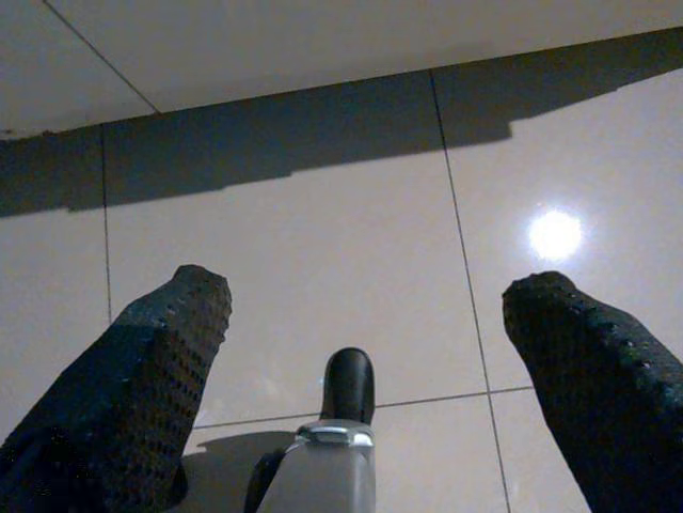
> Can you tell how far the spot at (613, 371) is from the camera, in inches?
2.6
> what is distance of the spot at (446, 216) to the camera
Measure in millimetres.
680
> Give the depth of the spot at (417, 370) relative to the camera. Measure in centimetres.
63.9
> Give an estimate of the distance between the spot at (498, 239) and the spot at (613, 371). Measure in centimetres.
63.5
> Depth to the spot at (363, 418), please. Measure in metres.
0.608
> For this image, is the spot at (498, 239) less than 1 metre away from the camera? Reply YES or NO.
YES.
